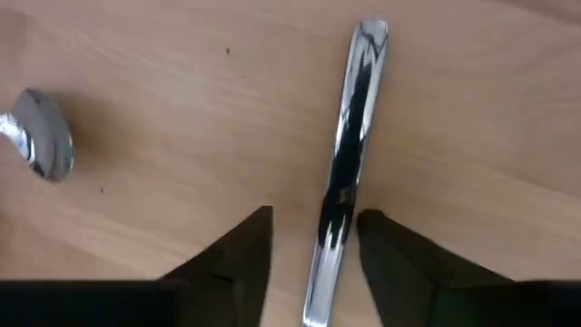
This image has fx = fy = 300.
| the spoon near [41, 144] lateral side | Left. |
